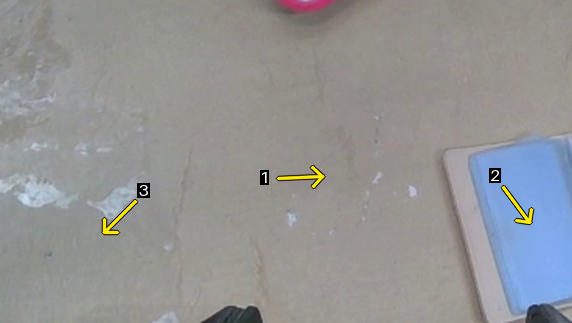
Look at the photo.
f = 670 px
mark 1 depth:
0.375 m.
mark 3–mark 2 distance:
0.229 m.
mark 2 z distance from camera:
0.371 m.
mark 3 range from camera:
0.355 m.
